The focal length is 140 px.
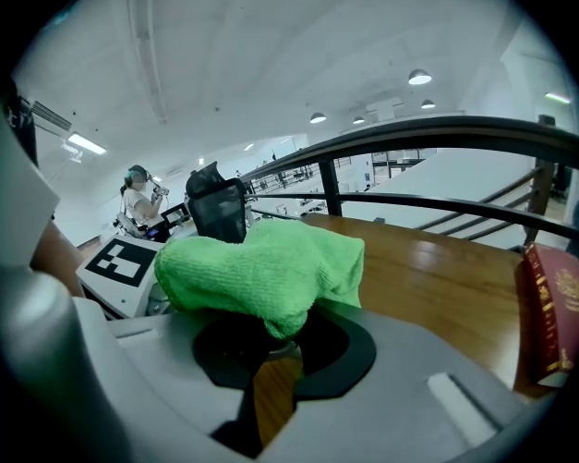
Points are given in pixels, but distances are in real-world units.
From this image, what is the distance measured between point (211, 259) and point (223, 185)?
0.898m

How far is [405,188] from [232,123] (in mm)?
4538

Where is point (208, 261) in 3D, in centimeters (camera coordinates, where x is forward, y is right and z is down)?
(6.7, -4.3, 1.6)

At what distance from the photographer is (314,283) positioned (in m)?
0.077

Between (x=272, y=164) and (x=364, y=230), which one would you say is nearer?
(x=364, y=230)

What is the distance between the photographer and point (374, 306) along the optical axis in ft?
0.642

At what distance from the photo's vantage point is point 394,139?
0.290 meters

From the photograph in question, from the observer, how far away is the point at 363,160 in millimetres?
5476

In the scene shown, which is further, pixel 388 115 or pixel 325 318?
pixel 388 115

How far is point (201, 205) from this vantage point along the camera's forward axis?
901mm

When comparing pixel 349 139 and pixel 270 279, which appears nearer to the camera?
pixel 270 279

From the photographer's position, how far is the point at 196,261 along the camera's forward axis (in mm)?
66

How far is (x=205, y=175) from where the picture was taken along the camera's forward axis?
81.0 centimetres

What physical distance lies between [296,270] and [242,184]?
828 millimetres

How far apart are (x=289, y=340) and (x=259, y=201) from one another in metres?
4.515

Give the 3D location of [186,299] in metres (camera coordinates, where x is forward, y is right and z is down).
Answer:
(0.070, -0.063, 0.043)

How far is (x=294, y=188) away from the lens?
4.554 m

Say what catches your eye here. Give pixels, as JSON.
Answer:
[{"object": "red book", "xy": [552, 314]}]
